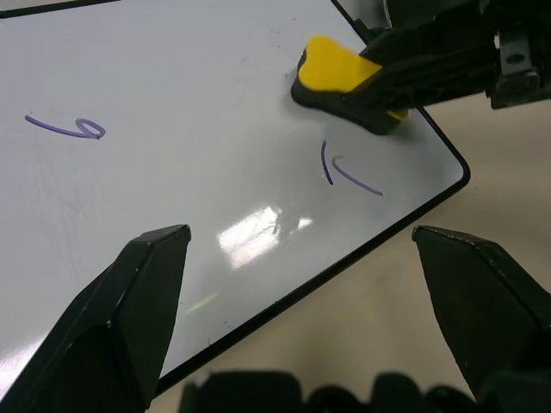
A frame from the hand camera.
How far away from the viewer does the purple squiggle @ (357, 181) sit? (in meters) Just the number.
0.187
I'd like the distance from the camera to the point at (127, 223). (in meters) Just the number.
0.148
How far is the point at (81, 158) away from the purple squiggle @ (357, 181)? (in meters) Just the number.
0.138
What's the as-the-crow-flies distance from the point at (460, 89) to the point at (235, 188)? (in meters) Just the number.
0.114
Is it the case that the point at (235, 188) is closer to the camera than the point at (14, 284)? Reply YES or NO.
NO.
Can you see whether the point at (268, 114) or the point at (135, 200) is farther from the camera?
point at (268, 114)
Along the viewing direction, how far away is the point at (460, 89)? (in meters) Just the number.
0.154
